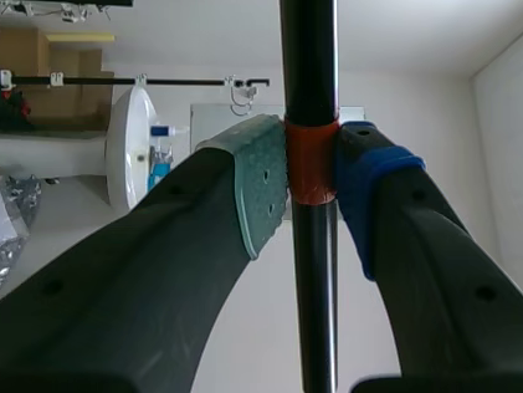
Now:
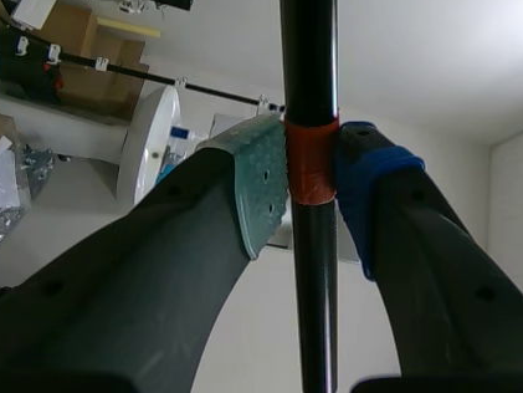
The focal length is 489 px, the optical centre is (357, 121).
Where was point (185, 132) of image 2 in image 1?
[165, 129]
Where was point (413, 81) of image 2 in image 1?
[377, 28]
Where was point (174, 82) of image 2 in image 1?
[135, 81]
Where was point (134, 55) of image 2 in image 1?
[95, 64]
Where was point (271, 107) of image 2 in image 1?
[237, 84]
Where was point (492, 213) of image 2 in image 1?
[485, 140]
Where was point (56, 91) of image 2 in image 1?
[25, 117]
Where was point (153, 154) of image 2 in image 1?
[138, 158]
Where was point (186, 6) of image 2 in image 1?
[129, 2]
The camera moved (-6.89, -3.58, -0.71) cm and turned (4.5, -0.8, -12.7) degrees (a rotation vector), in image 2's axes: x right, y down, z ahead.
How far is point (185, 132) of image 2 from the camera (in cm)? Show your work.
Match in image 1: (165, 129)
Lens distortion: small
Corrected for the turn = (165, 129) rotated by (-4.5, 0.8, 12.7) degrees = (171, 126)
Shift in x = 171 − 185 = -14 px
Pixels from centre = 171 − 357 = -186 px
Depth = (focal length × move right − pixels from centre × move ahead) / shift = (489 × (-6.89) − (-186) × (-0.71)) / (-14) = (-3369.21 − 132.06) / (-14) = -3501.27 / (-14) = 250.1 cm
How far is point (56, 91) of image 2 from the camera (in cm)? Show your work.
Match in image 1: (25, 117)
Lens distortion: too large to triangulate
Estimated depth ≈ 217.7 cm
